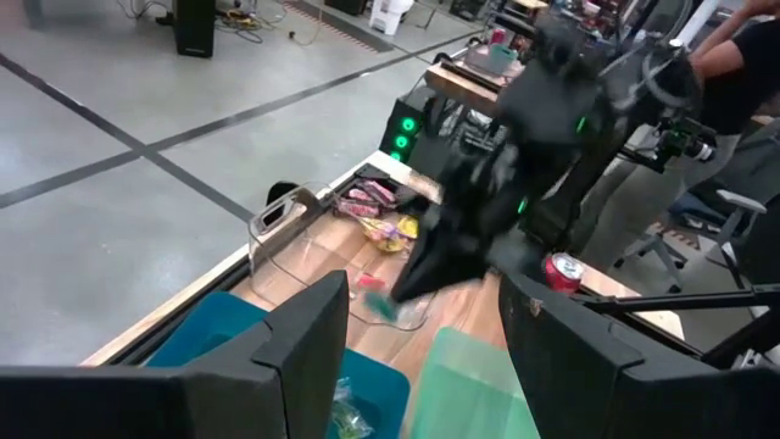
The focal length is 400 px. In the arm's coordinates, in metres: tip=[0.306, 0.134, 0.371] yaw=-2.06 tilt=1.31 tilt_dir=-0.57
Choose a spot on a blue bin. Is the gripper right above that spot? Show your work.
Blue bin: pixel (223, 316)
Spot straight below the gripper: below the picture
Gap right in the picture ≈ -0.122 m
Gap up in the picture ≈ 0.241 m
Picture right, in the arm's axes = (cos(yaw), sin(yaw)) = (cos(-2.06), sin(-2.06)) = (-0.470, -0.883)
Picture up, in the arm's axes = (-sin(yaw), cos(yaw)) = (0.883, -0.470)
Move = gap right × picture right + gap up × picture up = -0.122 × (-0.470, -0.883) + 0.241 × (0.883, -0.470) = (0.270, -0.006) m
Target = tip + move = (0.306, 0.134) + (0.270, -0.006) = (0.576, 0.128) m
Length of the move = √(0.270² + (-0.006)²) = 0.270 m
Lined up (within 0.02 m)? 0.270 ≥ 0.02, so no
